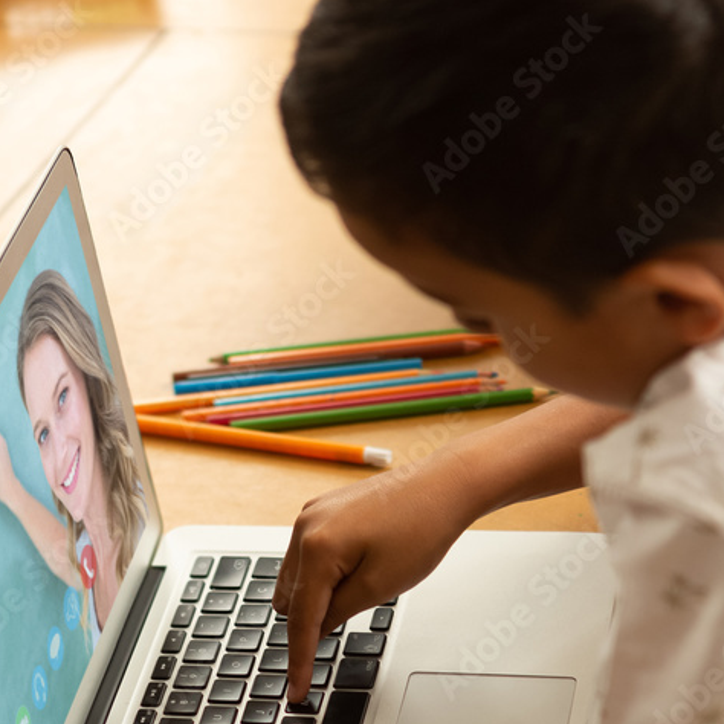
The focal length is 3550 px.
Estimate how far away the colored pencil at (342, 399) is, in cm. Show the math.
Edge pixels: (184, 419), (498, 379)
True span parallel to the image plane: about 17.4 cm
Apparent span = sqrt((498 - 184)^2 + (419 - 379)^2) = 317 px
Depth = focal length * true span / apparent span = 3550 * 17.4 / 317 = 194.9 cm
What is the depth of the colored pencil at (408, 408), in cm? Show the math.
Edge pixels: (240, 426), (545, 394)
True span parallel to the image plane: about 16.8 cm
Apparent span = sqrt((545 - 240)^2 + (426 - 394)^2) = 307 px
Depth = focal length * true span / apparent span = 3550 * 16.8 / 307 = 194.3 cm
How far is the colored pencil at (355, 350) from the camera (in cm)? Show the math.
Edge pixels: (217, 361), (498, 341)
True span parallel to the image plane: about 15.8 cm
Apparent span = sqrt((498 - 217)^2 + (361 - 341)^2) = 282 px
Depth = focal length * true span / apparent span = 3550 * 15.8 / 282 = 198.9 cm
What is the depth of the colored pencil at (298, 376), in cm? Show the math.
Edge pixels: (173, 387), (422, 362)
True span parallel to the image plane: about 14.0 cm
Apparent span = sqrt((422 - 173)^2 + (387 - 362)^2) = 250 px
Depth = focal length * true span / apparent span = 3550 * 14.0 / 250 = 198.8 cm
